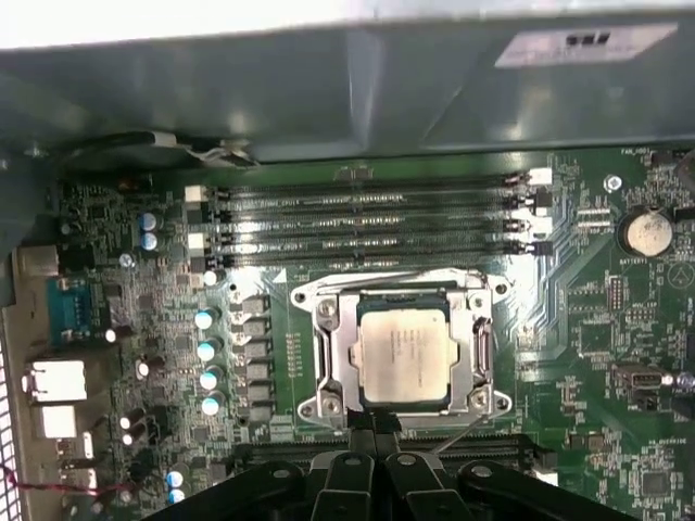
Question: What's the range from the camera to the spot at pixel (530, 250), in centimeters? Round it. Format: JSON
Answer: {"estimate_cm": 19}

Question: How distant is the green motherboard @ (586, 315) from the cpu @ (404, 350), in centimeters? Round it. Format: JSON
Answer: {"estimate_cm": 9}

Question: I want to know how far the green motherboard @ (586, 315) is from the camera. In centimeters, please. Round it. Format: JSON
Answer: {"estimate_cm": 20}

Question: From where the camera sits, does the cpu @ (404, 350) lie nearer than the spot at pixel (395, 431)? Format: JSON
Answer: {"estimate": false}

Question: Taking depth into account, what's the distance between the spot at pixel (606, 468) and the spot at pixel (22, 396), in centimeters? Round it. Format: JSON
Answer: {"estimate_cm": 27}

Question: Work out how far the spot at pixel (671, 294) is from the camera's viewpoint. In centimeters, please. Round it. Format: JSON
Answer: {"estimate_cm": 20}

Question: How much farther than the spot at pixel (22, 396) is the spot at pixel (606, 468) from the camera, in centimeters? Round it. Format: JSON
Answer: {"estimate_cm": 3}

